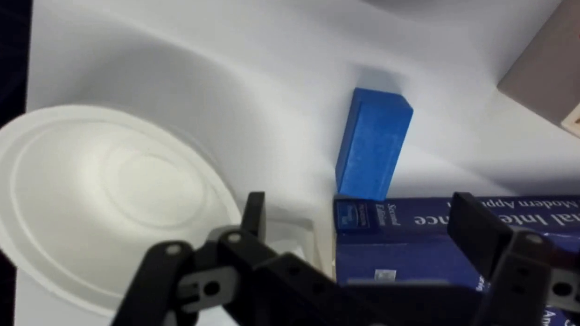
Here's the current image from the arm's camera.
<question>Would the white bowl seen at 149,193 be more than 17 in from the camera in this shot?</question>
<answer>No.</answer>
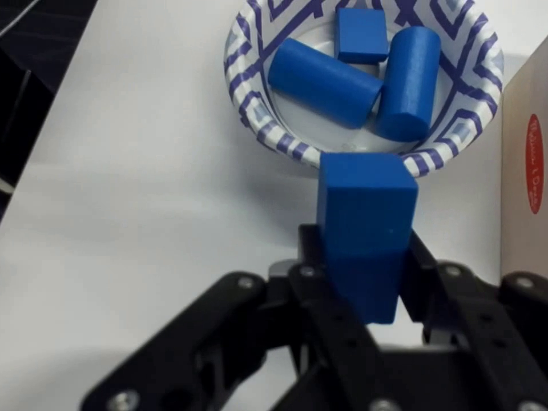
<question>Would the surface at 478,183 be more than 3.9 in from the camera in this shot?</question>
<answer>Yes.</answer>
